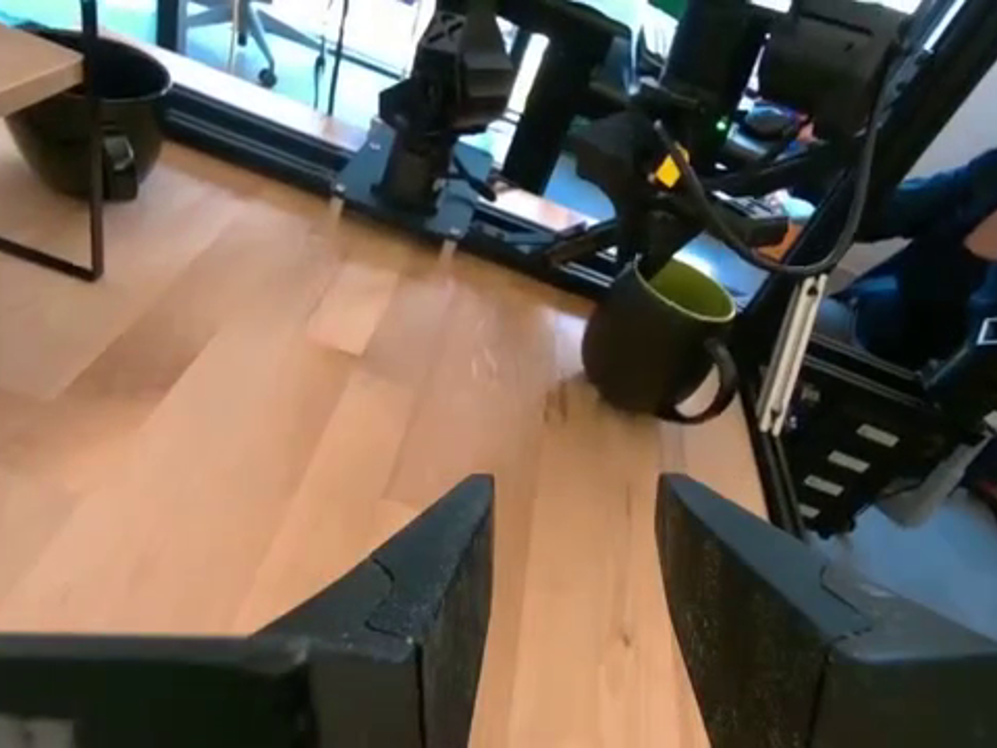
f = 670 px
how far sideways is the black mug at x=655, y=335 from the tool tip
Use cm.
Right by 9.4 cm
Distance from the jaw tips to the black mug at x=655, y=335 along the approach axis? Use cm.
37.9 cm
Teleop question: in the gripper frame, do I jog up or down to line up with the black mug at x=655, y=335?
Down
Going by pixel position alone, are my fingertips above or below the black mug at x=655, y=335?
Below
